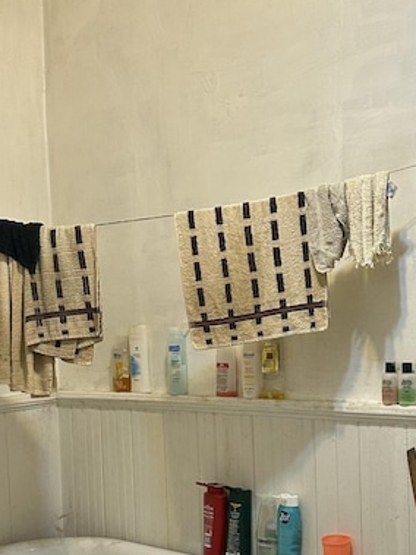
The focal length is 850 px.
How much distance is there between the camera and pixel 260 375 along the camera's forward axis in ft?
8.25

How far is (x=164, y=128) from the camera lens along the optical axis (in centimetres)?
284

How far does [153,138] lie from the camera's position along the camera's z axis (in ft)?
9.43

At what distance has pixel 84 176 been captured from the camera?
3096 millimetres

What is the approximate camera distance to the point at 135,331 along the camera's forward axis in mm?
2898

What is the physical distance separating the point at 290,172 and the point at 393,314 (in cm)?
53

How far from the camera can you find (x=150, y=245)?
288 cm

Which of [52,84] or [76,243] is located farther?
[52,84]

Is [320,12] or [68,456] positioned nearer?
[320,12]

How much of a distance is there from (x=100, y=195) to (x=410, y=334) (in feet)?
4.28

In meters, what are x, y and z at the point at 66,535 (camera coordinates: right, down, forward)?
(-0.53, 0.96, 3.12)

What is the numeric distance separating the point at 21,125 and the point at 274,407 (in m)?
1.42

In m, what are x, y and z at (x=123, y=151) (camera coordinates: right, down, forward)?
(-0.27, -0.41, 2.96)

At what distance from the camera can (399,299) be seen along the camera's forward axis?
2225 millimetres

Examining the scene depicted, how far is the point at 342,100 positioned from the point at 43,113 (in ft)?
4.21

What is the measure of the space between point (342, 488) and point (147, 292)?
98 cm

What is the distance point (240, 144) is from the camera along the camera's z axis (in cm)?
262

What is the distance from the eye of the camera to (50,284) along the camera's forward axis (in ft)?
8.50

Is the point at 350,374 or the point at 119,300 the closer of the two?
the point at 350,374

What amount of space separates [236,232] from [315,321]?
326 millimetres

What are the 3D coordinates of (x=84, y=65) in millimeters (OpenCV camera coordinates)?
(-414, -715, 3101)
